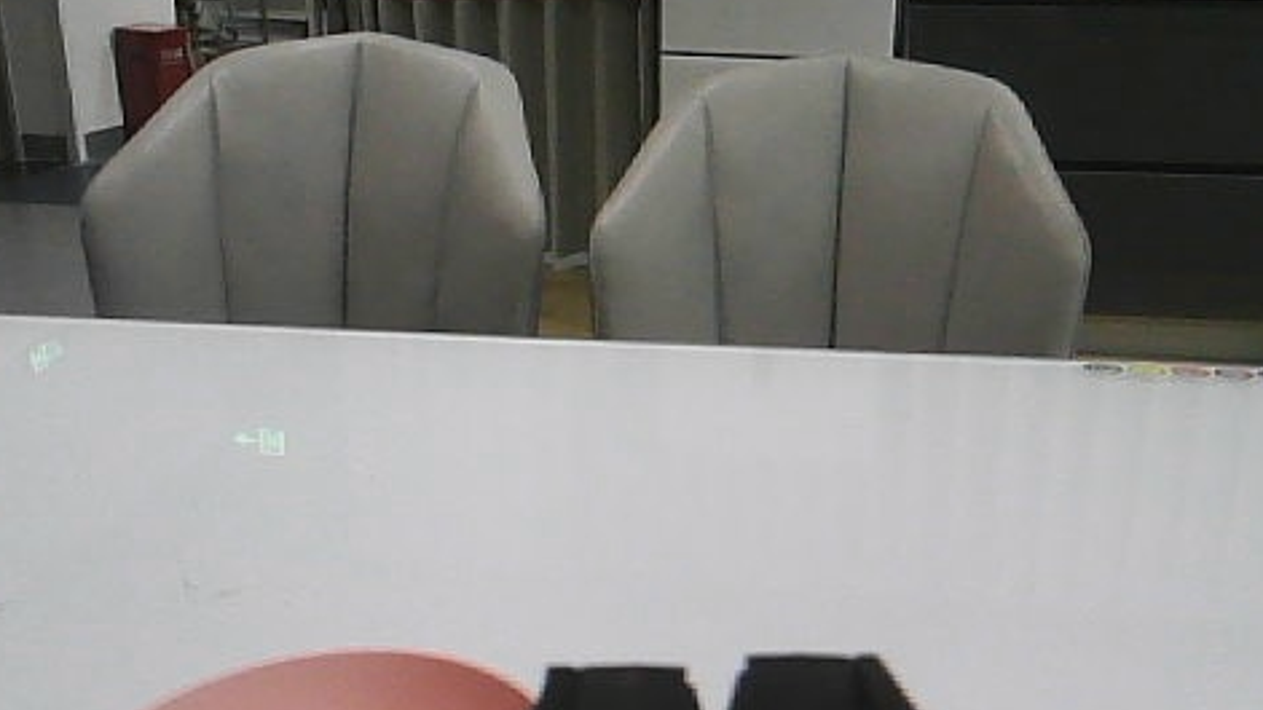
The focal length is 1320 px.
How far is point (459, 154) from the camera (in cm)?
136.4
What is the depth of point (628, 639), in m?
0.544
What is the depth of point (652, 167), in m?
1.295
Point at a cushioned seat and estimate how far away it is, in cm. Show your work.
Pixel: (344, 178)
Edges: (104, 170), (538, 188)
Apparent size = sqrt((538 - 104)^2 + (188 - 170)^2) = 434 px
Real size ≈ 43.9 cm
Distance = focal length * real size / apparent size = 1320 * 43.9 / 434 = 133.5 cm
